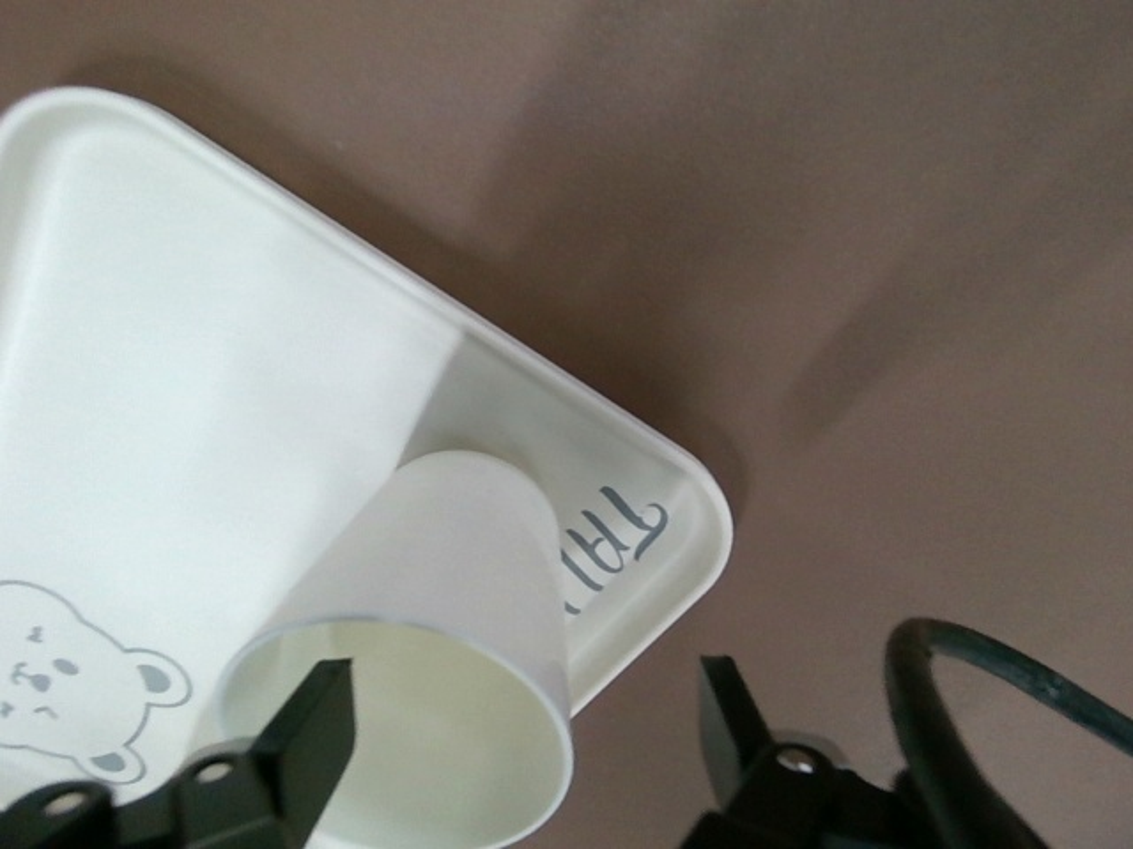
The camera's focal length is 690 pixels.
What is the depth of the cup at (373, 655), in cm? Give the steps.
True size ~ 6.4 cm
Opposite edges: (231, 664), (563, 643)
Size in the image = sqrt((563 - 231)**2 + (664 - 643)**2) = 333 px
Depth = focal length * true size / size in the image = 690 * 6.4 / 333 = 13.3 cm
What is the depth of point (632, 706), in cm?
25.5
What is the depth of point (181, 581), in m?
0.239
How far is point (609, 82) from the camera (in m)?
0.160
